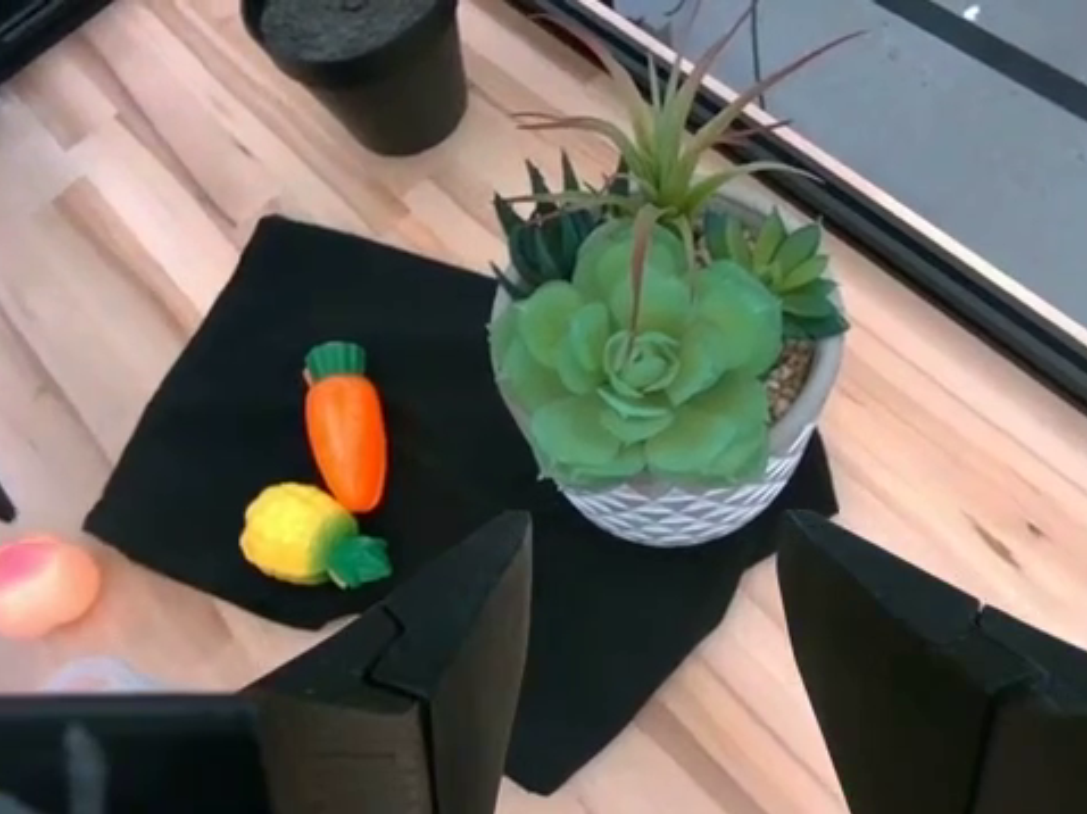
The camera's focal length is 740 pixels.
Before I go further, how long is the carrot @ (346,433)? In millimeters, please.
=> 92 millimeters
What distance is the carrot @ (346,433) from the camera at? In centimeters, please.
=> 38.3 centimeters
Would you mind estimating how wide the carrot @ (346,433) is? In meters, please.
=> 0.041 meters
